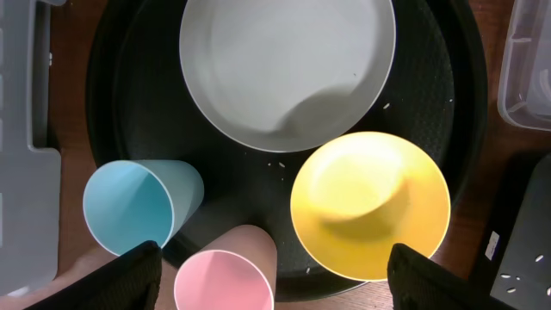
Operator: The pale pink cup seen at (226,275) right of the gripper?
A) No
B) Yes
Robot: A
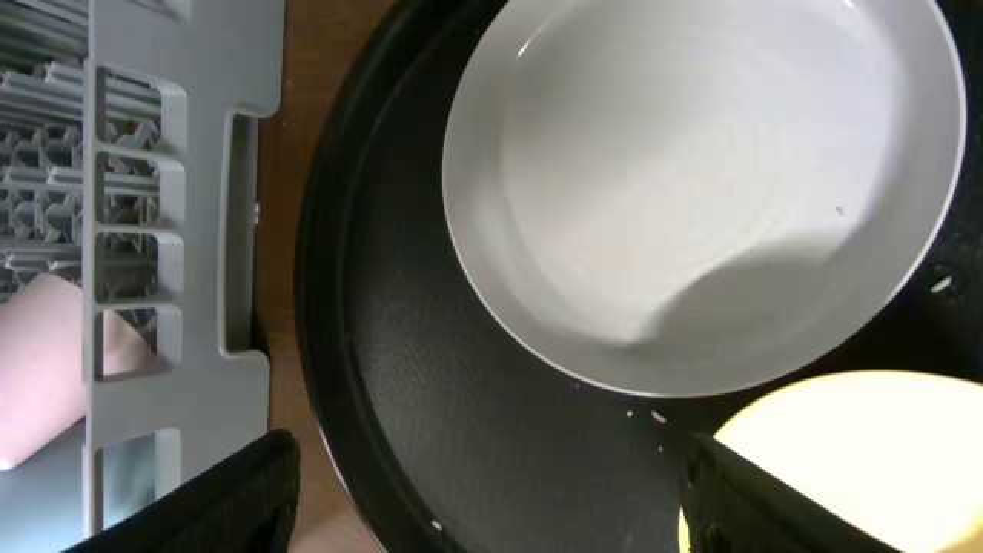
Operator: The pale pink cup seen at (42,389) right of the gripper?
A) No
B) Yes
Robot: A
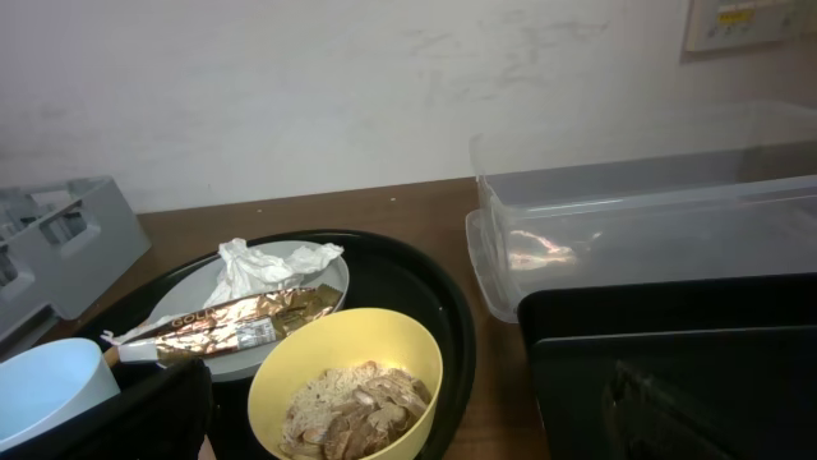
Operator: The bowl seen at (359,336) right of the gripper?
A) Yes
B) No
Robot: B
